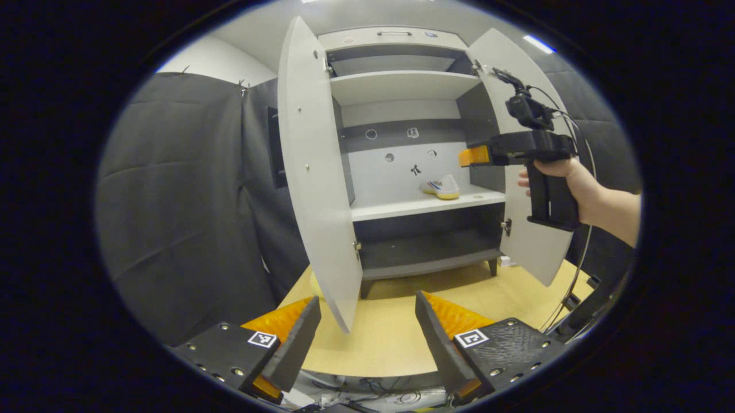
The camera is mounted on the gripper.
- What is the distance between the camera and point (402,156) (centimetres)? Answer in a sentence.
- The distance between the lens and point (402,156) is 62.7 centimetres.
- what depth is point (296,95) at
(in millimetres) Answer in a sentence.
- Measured from the camera, point (296,95) is 195 millimetres away.
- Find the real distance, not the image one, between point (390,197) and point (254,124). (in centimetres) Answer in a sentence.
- The distance from point (390,197) to point (254,124) is 83.9 centimetres.
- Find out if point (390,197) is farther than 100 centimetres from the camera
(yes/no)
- No.
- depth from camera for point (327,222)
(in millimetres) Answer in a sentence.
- In this image, the depth of point (327,222) is roughly 292 millimetres.
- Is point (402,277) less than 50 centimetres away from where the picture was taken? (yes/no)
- No.
